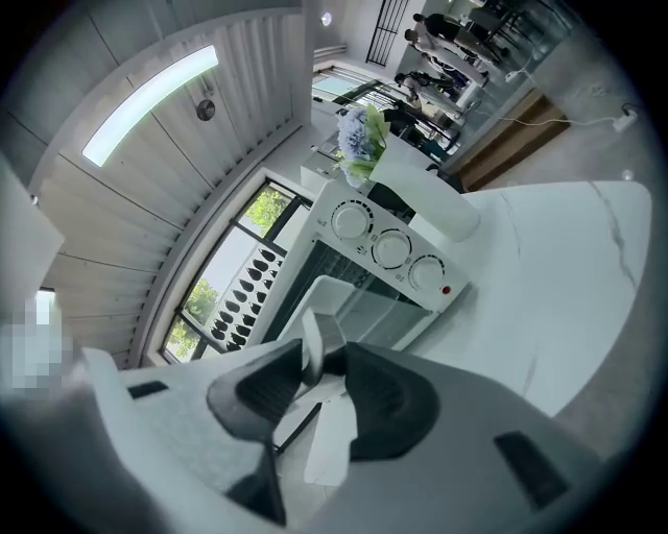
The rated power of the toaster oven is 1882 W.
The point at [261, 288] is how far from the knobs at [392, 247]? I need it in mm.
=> 2302 millimeters
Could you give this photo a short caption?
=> Gripper reaching toward a white toaster oven
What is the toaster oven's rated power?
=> 1882 W
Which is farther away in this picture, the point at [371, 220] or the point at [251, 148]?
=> the point at [251, 148]
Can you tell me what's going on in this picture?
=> A fisheye view past a gripper's dark-tipped fingers shows a white toaster oven and a vase of flowers on a table, with people in the background of a bright room.
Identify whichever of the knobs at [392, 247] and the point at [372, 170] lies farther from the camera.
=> the point at [372, 170]
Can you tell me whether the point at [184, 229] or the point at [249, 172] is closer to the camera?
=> the point at [184, 229]
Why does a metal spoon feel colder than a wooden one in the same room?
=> Metal conducts heat away from your hand faster than wood does.
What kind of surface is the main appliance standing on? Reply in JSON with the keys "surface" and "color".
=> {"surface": "tabletop with a marble-like pattern", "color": "white"}
